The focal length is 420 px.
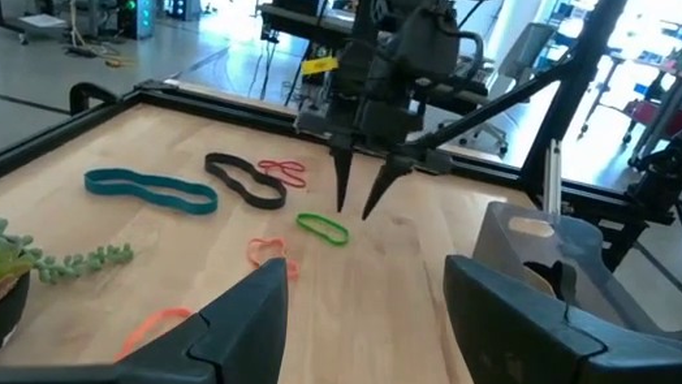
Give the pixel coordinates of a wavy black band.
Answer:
(246, 178)

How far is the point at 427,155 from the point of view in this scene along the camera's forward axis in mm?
476

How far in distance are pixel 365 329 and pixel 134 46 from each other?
4946mm

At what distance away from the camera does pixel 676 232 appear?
3137 millimetres

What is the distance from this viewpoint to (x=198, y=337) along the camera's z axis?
0.064 m

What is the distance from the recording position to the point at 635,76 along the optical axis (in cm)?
456.8

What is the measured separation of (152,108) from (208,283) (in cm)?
46.4

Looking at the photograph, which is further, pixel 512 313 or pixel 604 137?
pixel 604 137

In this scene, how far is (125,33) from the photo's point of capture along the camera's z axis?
4718 millimetres

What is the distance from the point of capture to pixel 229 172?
23.09 inches

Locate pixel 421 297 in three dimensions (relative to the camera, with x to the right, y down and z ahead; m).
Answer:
(0.082, 0.109, 0.440)

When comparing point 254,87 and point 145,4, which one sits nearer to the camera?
point 254,87

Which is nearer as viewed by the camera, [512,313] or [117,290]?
[512,313]

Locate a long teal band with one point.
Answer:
[150,189]

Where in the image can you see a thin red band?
[284,168]

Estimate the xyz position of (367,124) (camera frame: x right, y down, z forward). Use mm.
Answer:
(27, -70, 442)

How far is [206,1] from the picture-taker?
5529mm

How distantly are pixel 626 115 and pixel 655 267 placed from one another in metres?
2.705

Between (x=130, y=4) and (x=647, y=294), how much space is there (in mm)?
5274

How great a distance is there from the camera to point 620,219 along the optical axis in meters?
0.798
